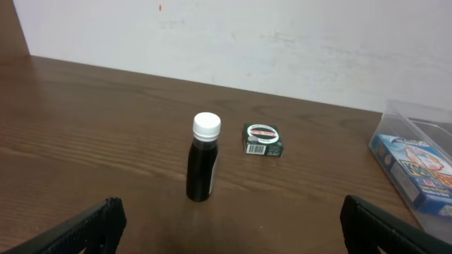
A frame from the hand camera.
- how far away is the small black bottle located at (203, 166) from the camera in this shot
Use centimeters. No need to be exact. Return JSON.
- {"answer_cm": 26}
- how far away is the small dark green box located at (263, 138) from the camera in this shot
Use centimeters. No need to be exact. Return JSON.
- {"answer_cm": 39}
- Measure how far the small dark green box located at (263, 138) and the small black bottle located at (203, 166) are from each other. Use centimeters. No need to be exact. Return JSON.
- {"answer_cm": 15}
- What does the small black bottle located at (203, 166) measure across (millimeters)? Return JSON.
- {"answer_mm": 32}
